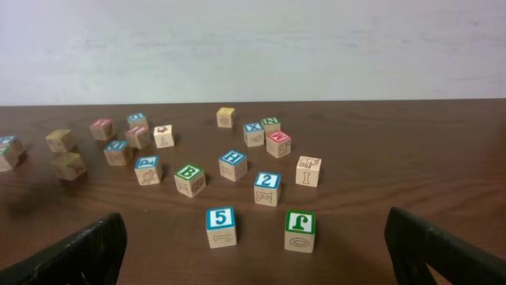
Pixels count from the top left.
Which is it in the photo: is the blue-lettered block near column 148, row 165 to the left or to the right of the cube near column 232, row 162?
left
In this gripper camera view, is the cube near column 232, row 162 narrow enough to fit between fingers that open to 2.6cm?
No
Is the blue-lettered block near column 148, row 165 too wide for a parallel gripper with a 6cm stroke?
No
